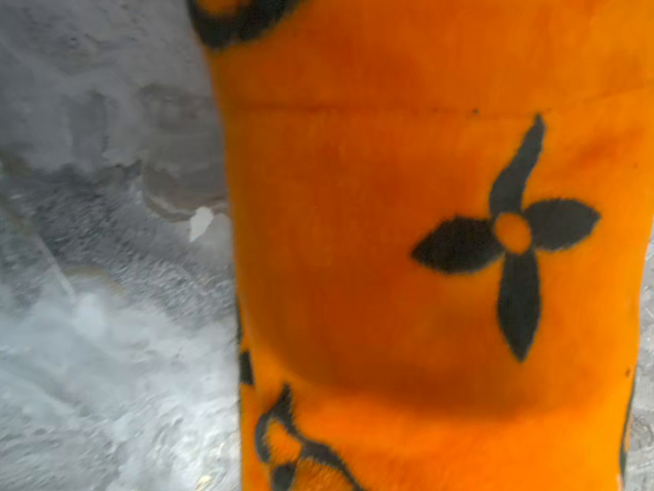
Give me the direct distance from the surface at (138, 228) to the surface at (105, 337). About 4.0 centimetres
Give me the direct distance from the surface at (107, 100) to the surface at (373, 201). About 9.9 centimetres
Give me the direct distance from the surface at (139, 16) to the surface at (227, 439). About 14.8 centimetres
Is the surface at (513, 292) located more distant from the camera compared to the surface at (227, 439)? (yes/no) No
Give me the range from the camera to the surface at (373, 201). About 11.2 centimetres
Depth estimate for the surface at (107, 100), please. About 15.5 centimetres
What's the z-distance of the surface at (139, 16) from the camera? About 15.3 centimetres
